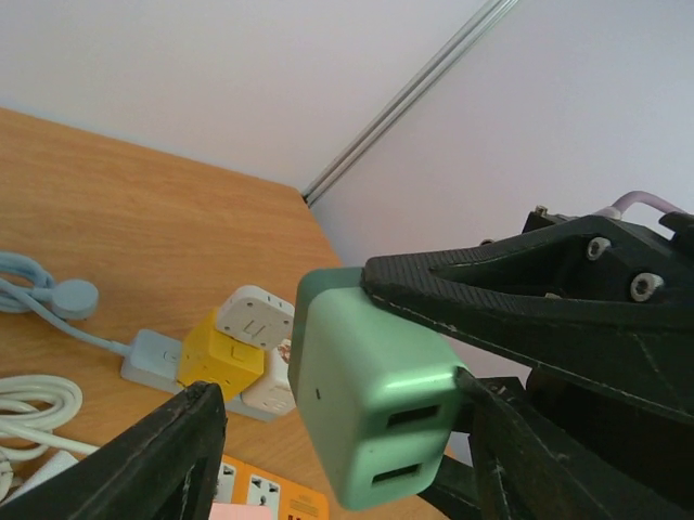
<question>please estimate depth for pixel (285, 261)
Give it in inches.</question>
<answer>28.2 inches.</answer>
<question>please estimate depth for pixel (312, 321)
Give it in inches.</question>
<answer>4.0 inches.</answer>
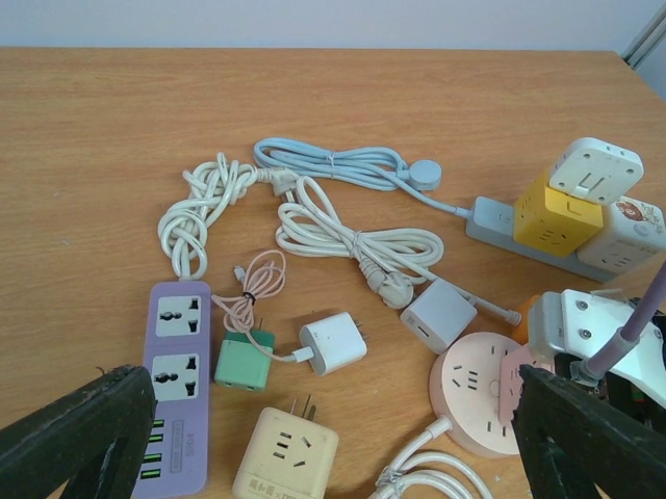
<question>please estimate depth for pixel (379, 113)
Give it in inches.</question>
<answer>21.7 inches.</answer>
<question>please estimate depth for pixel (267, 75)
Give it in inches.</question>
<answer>22.0 inches.</answer>
